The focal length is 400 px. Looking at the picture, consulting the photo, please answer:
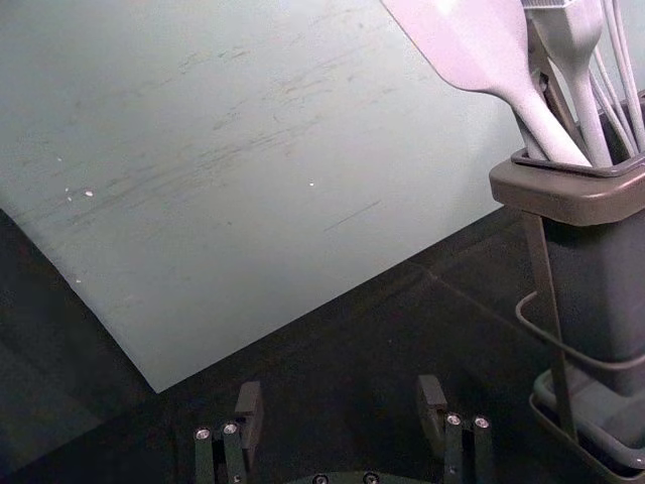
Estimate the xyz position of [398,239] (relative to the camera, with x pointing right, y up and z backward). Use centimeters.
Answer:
(14.5, -0.7, -77.6)

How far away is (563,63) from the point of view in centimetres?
14.1

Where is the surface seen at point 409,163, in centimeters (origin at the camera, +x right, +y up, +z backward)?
(15.9, 13.4, -73.7)

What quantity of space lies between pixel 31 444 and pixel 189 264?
31.6 cm

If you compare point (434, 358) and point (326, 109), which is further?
point (326, 109)

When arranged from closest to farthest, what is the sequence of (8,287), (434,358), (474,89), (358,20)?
(474,89)
(434,358)
(8,287)
(358,20)

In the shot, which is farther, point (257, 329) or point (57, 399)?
point (257, 329)

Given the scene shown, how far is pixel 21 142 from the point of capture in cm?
53.9

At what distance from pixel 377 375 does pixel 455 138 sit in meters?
0.565

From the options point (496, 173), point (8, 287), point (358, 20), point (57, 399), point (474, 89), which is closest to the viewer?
point (474, 89)

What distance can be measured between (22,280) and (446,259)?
552mm

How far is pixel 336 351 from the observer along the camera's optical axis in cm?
35.9

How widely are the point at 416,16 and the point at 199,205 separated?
0.554m

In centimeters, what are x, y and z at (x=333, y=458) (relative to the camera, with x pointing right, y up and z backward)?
(0.6, -14.7, -26.2)

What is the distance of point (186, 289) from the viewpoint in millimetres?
671

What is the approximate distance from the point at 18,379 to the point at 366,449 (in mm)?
512

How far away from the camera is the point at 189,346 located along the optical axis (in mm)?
701

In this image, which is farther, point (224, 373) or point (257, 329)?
point (257, 329)

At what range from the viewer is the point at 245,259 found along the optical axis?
68.8 centimetres

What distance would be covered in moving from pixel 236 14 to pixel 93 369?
570mm

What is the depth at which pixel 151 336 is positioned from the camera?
67.4cm

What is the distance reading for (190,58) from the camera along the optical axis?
22.60 inches

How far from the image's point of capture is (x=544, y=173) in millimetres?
151
